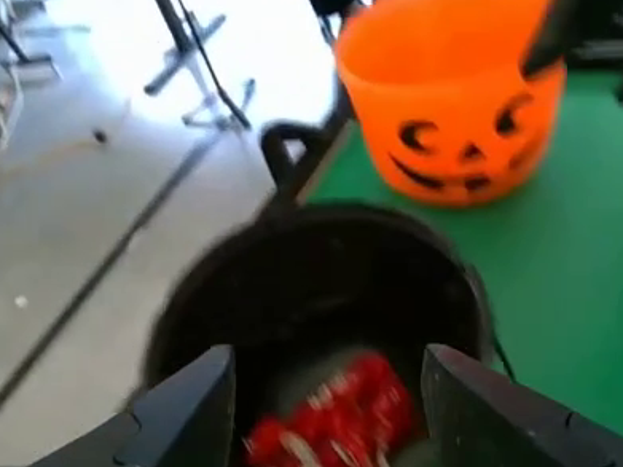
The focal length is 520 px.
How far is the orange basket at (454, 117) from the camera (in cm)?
37.8
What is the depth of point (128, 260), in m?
1.994
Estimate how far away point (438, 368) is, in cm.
9.5
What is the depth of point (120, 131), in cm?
266.2
